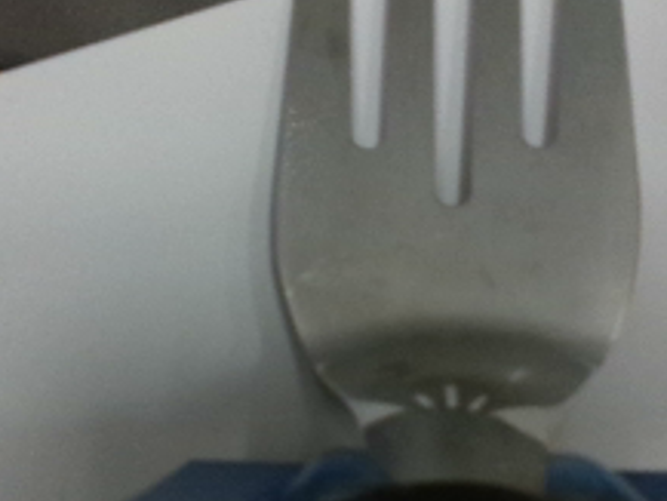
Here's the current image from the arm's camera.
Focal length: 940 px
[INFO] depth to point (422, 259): 103 millimeters
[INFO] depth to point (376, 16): 120 millimeters
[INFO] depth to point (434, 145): 111 millimeters
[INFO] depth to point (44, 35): 422 millimeters
